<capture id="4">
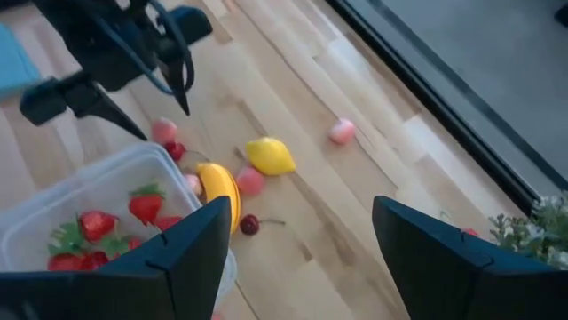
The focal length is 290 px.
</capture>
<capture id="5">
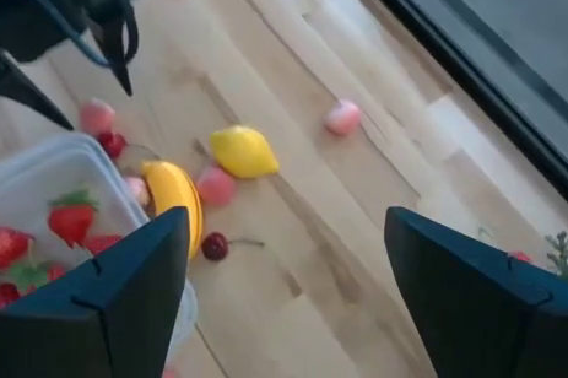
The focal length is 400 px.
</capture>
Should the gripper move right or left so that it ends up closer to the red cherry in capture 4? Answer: Left
